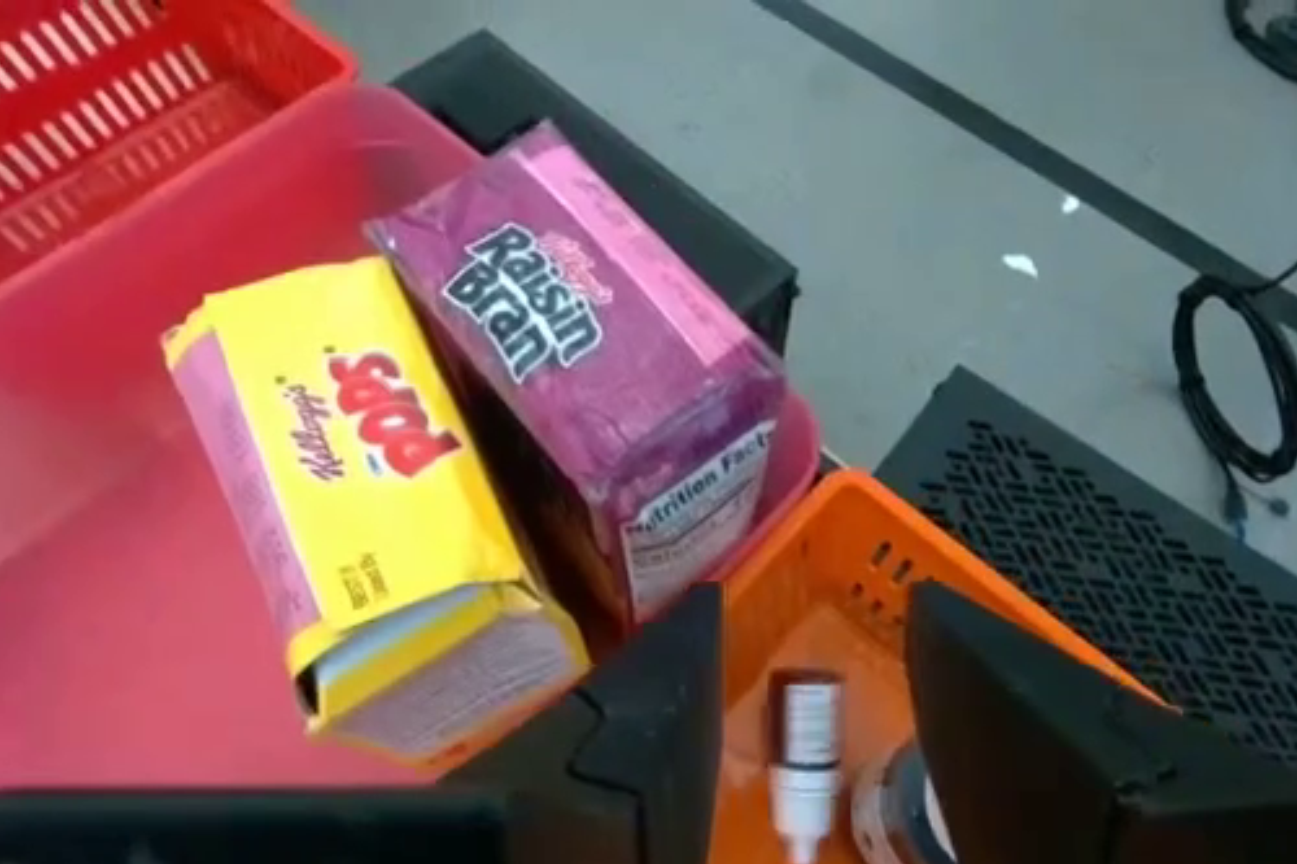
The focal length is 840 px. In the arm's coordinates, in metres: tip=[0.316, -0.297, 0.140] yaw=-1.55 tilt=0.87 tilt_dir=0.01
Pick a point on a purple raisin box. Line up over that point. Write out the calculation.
Purple raisin box: at (610, 364)
Spot straight below the gripper: (768, 772)
Error right in the image ≈ -0.030 m
Error up in the image ≈ 0.046 m
Image right, in the arm's axes = (cos(yaw), sin(yaw)) = (cos(-1.55), sin(-1.55)) = (0.021, -1.000)
Image up, in the arm's axes = (-sin(yaw), cos(yaw)) = (1.000, 0.021)
Move = error right × image right + error up × image up = -0.030 × (0.021, -1.000) + 0.046 × (1.000, 0.021) = (0.045, 0.031) m
Target = tip + move = (0.316, -0.297) + (0.045, 0.031) = (0.361, -0.266) m
Distance to move = √(0.045² + 0.031²) = 0.055 m
Lined up before moving (within 0.02 m)? 0.055 ≥ 0.02, so no
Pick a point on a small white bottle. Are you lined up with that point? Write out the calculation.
Small white bottle: at (802, 753)
Spot straight below the gripper: (768, 772)
Error right in the image ≈ 0.008 m
Error up in the image ≈ 0.004 m
Image right, in the arm's axes = (cos(yaw), sin(yaw)) = (cos(-1.55), sin(-1.55)) = (0.021, -1.000)
Image up, in the arm's axes = (-sin(yaw), cos(yaw)) = (1.000, 0.021)
Move = error right × image right + error up × image up = 0.008 × (0.021, -1.000) + 0.004 × (1.000, 0.021) = (0.004, -0.008) m
Target = tip + move = (0.316, -0.297) + (0.004, -0.008) = (0.320, -0.305) m
Distance to move = √(0.004² + (-0.008)²) = 0.009 m
Lined up (within 0.02 m)? 0.009 < 0.02, so yes
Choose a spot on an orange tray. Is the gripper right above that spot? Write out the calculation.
Orange tray: at (872, 681)
Spot straight below the gripper: (768, 772)
Error right in the image ≈ 0.032 m
Error up in the image ≈ 0.028 m
Image right, in the arm's axes = (cos(yaw), sin(yaw)) = (cos(-1.55), sin(-1.55)) = (0.021, -1.000)
Image up, in the arm's axes = (-sin(yaw), cos(yaw)) = (1.000, 0.021)
Move = error right × image right + error up × image up = 0.032 × (0.021, -1.000) + 0.028 × (1.000, 0.021) = (0.029, -0.031) m
Target = tip + move = (0.316, -0.297) + (0.029, -0.031) = (0.345, -0.328) m
Distance to move = √(0.029² + (-0.031)²) = 0.042 m
Lined up (within 0.02 m)? 0.042 ≥ 0.02, so no
